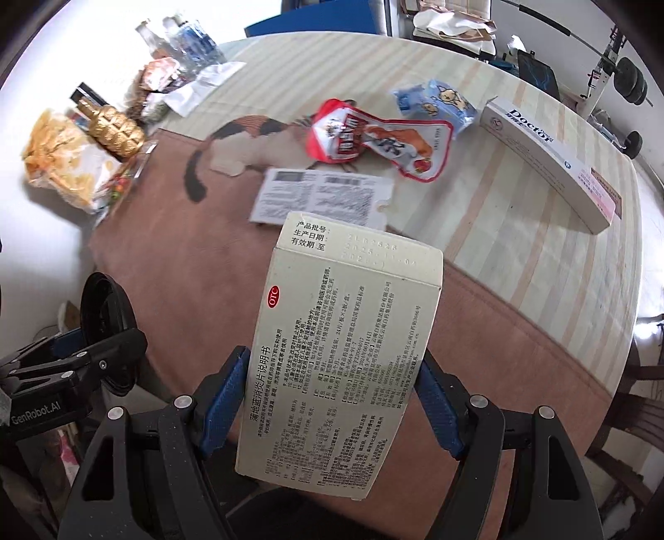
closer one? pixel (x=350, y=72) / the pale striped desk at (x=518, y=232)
pale striped desk at (x=518, y=232)
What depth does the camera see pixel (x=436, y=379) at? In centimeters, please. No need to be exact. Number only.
8
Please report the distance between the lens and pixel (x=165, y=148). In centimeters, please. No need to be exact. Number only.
40
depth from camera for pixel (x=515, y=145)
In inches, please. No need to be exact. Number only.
9
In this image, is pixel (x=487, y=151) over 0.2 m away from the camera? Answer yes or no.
Yes.
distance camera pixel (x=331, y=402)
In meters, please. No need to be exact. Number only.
0.10
